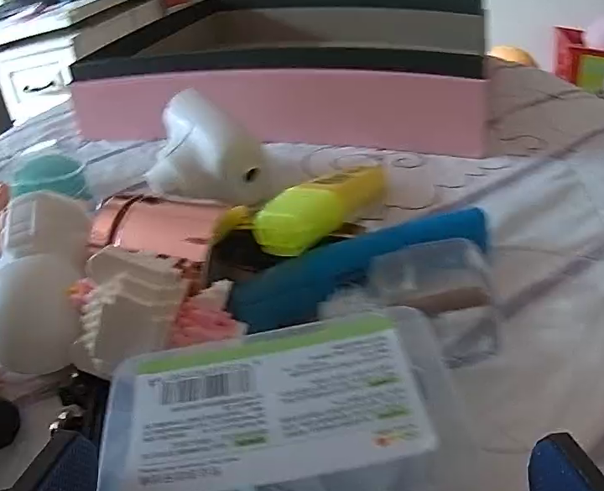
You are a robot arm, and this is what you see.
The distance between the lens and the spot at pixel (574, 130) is 29 cm.
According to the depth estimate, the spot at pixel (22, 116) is 121 cm from the camera.
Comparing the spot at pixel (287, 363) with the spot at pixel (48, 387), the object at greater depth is the spot at pixel (48, 387).
